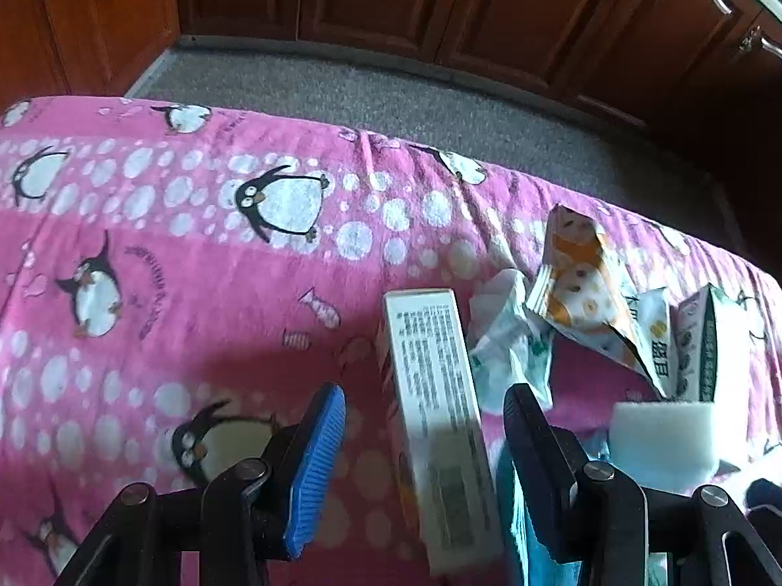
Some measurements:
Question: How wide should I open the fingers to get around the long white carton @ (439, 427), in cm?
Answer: Best guess: 2.7 cm.

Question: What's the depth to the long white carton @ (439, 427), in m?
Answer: 0.133 m, roughly.

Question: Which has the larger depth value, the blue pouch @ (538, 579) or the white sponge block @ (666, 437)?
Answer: Probably the white sponge block.

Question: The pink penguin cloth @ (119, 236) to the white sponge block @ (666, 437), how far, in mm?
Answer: Estimated: 299 mm.

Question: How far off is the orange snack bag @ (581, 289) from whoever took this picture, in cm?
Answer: 16.7 cm.

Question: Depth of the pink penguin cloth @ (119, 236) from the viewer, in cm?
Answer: I'd say 17.6 cm.

